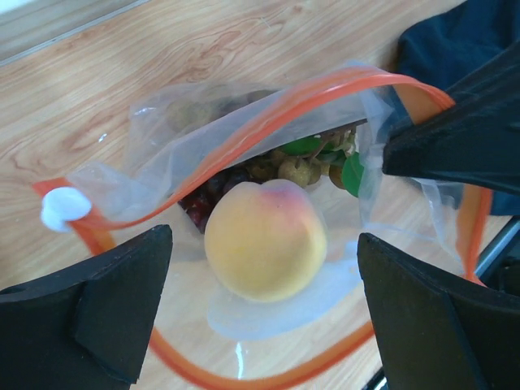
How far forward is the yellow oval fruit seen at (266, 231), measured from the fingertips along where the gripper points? 0.7 in.
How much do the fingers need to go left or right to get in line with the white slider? Left: 2.9 in.
